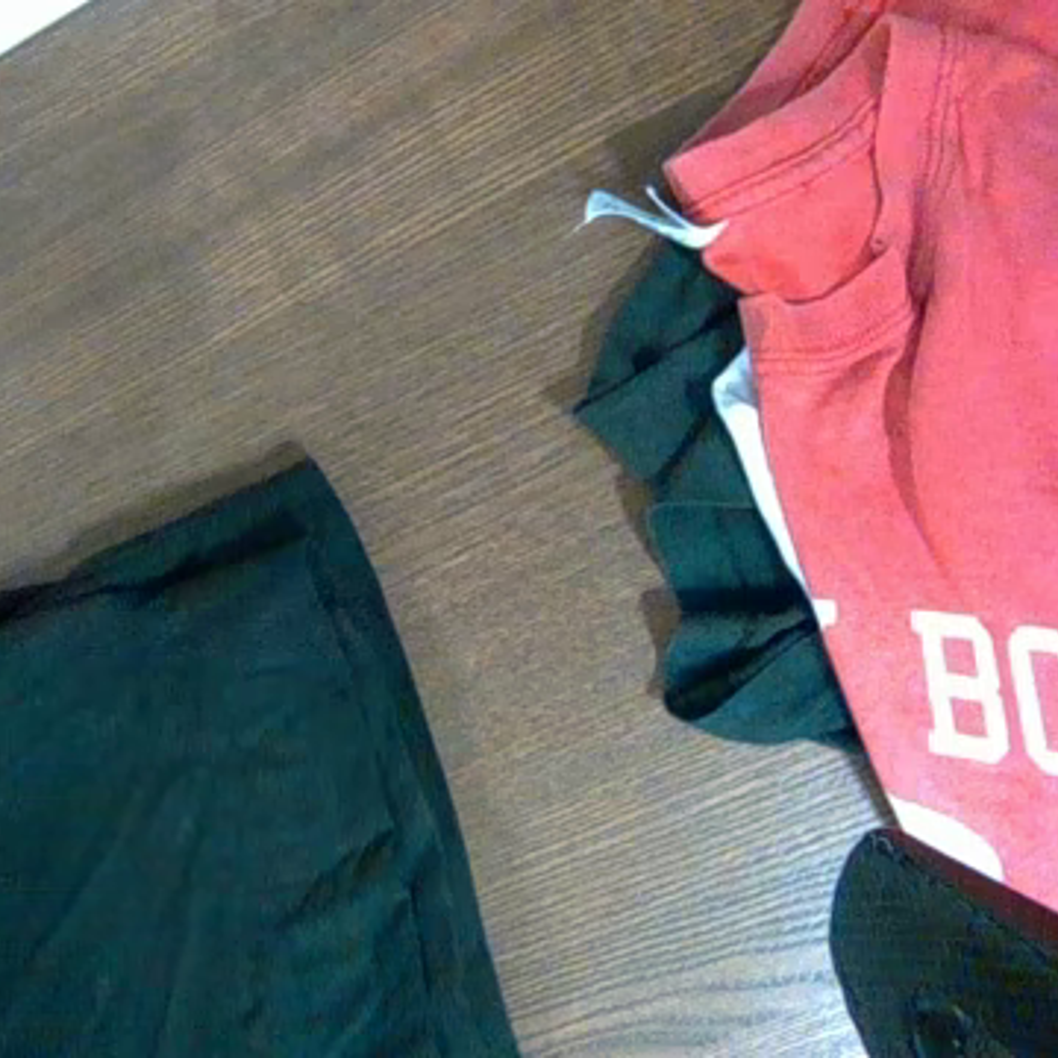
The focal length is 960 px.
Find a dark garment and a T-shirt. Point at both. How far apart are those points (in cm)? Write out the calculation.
Dark garment: at (747, 680), depth ≈ 28.8 cm
T-shirt: at (1030, 245), depth ≈ 26.9 cm
Gap across the image ≈ 14.7 cm
Depth gap = 28.8 - 26.9 = 1.9 cm
Distance = √(gap across the image² + depth gap²) = √(14.7² + 1.9²) = 14.8 cm
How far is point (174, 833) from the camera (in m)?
0.328
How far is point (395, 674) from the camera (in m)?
0.317
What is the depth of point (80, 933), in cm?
33.2
